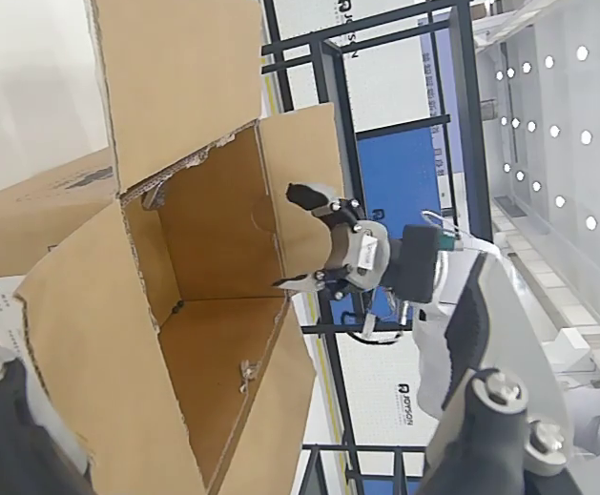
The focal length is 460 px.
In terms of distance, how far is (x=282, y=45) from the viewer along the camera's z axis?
1.115 metres

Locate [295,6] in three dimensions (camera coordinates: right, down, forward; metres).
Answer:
(-0.029, -1.690, 3.152)

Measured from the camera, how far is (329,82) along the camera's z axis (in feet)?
3.896

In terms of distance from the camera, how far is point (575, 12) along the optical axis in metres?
5.293

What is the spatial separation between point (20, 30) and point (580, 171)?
259.52 inches

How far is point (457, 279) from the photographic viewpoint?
1.780 ft

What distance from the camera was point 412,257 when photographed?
0.464 meters

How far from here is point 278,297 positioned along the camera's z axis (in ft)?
1.941

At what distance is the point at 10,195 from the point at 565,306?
657.6cm

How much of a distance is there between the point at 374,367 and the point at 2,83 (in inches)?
136.79

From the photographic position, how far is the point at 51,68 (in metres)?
0.416

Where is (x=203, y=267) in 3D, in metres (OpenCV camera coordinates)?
(-0.128, 0.027, 0.599)

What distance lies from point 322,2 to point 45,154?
3.169 metres

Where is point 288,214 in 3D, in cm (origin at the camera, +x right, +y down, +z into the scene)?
(-1.4, -4.0, 54.9)

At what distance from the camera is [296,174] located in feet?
1.824

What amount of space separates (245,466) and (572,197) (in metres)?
6.688

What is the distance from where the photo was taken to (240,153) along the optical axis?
53.0 centimetres
